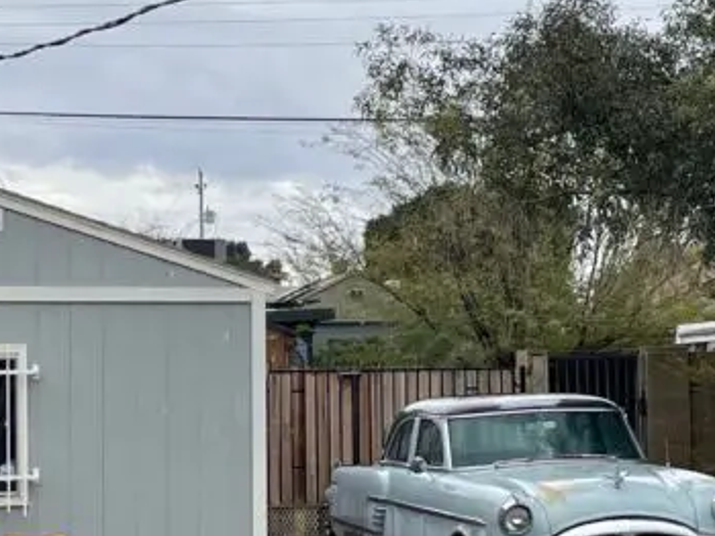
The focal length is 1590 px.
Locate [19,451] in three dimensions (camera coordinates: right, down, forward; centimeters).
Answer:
(-207, 112, 970)

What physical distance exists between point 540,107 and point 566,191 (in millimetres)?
894

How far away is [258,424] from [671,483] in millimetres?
2686

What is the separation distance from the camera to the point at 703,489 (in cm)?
1020

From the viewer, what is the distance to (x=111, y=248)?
9.98 metres

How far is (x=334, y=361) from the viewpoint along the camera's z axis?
901 inches

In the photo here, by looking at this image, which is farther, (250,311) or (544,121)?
(544,121)

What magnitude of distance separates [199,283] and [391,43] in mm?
6951

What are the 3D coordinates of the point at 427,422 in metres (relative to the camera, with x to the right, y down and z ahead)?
(0.52, 1.15, 11.81)

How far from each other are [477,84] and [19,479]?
20.3 ft

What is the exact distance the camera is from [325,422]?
14442 millimetres

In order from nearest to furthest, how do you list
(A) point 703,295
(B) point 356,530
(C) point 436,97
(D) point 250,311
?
(D) point 250,311 < (B) point 356,530 < (C) point 436,97 < (A) point 703,295

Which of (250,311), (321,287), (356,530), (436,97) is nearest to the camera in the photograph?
(250,311)

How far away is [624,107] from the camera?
41.4ft

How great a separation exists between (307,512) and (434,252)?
5.87 m

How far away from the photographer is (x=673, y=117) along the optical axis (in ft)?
40.2

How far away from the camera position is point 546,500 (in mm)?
9888

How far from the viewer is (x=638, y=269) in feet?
63.6

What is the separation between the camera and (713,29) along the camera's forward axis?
1245 centimetres

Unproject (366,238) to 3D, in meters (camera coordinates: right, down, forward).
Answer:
(0.12, -0.40, 21.59)

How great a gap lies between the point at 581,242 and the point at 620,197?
3537mm

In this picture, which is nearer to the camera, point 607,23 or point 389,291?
point 607,23

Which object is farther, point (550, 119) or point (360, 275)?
point (360, 275)
